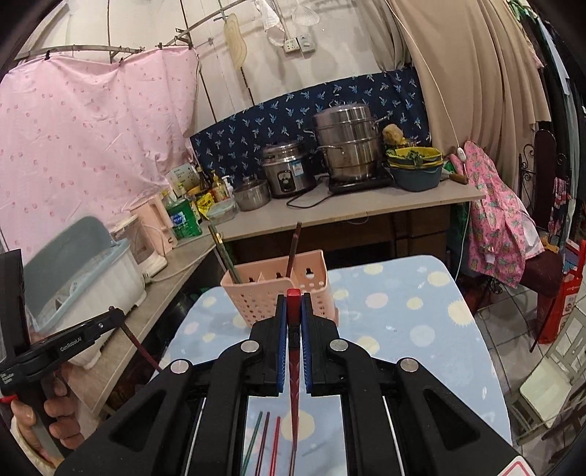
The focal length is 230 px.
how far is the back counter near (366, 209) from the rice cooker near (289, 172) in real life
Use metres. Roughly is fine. 0.44 m
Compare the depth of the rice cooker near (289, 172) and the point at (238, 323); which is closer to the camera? The point at (238, 323)
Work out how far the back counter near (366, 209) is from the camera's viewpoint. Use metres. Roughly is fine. 0.77 m
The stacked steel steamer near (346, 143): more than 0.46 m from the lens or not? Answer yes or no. Yes
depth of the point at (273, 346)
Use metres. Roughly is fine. 0.08 m
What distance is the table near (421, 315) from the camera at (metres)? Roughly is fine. 0.37 m
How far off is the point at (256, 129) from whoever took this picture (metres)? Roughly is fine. 1.20 m
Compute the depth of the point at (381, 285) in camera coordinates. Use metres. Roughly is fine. 0.48 m
